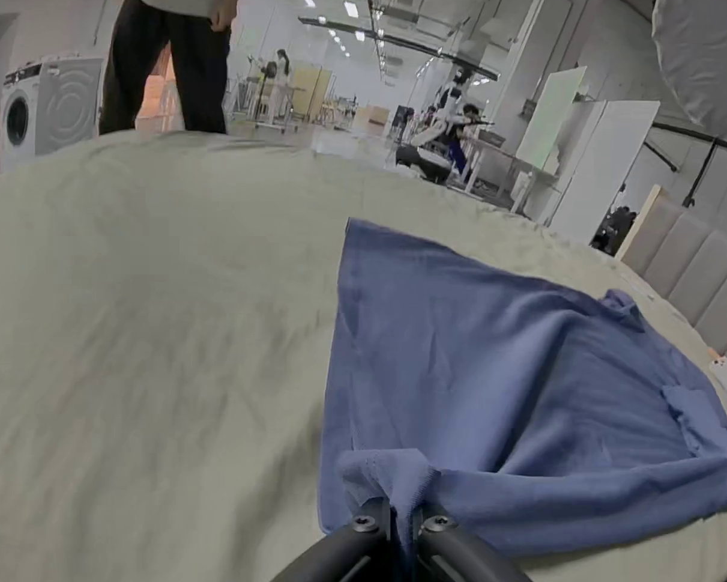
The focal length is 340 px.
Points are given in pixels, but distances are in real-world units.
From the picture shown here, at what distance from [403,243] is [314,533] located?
353 mm

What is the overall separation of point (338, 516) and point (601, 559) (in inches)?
6.46

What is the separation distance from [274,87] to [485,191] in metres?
3.940

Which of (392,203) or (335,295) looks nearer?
(335,295)

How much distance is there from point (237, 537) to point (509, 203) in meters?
5.103

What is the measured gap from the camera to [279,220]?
0.426 meters

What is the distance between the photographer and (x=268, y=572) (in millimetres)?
103

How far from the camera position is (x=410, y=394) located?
21.7 cm

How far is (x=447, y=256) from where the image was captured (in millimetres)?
443

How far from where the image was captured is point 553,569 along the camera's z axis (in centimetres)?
11.9

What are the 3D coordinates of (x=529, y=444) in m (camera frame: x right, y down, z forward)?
(0.113, 0.102, 0.197)

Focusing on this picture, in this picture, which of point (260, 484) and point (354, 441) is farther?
point (354, 441)

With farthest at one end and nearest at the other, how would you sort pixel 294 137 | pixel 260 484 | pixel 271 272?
pixel 294 137
pixel 271 272
pixel 260 484

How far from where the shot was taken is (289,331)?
24.4 cm

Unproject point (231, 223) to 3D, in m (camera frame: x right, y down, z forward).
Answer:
(-0.156, -0.084, 0.387)

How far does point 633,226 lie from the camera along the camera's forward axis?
1.122 meters

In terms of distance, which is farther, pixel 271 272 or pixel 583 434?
pixel 271 272

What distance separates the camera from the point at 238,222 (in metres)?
0.393

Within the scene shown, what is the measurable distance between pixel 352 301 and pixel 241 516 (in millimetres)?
203

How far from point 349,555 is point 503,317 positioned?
1.096 ft

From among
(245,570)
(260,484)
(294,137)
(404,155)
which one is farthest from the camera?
(294,137)

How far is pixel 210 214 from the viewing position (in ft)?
1.306

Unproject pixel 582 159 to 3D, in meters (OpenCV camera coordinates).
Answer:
(2.241, -1.510, 3.008)
